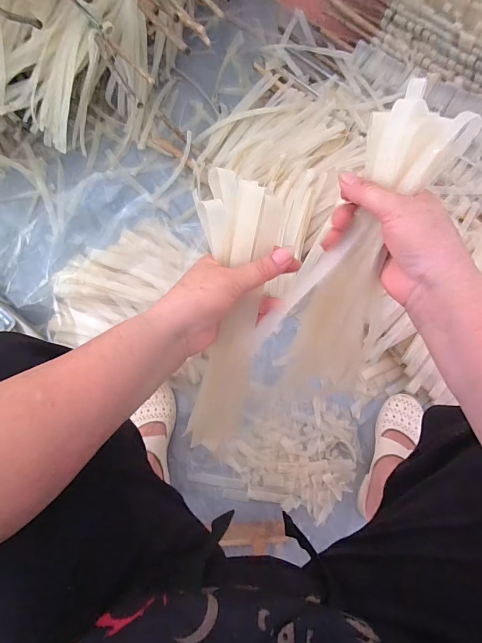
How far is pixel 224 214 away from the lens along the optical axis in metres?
0.299

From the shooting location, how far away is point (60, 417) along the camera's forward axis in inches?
9.12

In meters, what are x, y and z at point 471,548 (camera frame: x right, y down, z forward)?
(0.190, 0.187, 0.283)

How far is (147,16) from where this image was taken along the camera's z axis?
0.807 m

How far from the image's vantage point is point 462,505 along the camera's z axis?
0.306 meters

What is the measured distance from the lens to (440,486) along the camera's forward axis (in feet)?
1.078

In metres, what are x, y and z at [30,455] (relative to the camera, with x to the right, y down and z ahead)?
(-0.136, 0.086, 0.221)

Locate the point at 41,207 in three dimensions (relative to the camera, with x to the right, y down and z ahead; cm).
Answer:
(-51.3, -29.2, 88.3)

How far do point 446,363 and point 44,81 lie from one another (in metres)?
1.013

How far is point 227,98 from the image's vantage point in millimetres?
1000

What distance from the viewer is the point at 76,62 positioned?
0.780 m

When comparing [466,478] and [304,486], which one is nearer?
[466,478]

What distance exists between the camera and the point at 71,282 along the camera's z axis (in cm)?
67.6

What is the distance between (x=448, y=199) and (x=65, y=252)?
2.879ft

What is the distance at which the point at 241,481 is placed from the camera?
664mm

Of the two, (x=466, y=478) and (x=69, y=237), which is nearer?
(x=466, y=478)

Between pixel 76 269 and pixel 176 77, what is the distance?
0.718 metres

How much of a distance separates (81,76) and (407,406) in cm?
105.0

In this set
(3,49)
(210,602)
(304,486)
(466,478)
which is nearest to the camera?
(210,602)

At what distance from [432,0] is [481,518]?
3.568 ft

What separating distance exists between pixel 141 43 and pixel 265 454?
0.994 meters

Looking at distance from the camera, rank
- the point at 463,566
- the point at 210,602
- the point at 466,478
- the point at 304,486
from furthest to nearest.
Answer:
the point at 304,486, the point at 466,478, the point at 463,566, the point at 210,602

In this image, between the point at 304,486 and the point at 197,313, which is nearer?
the point at 197,313
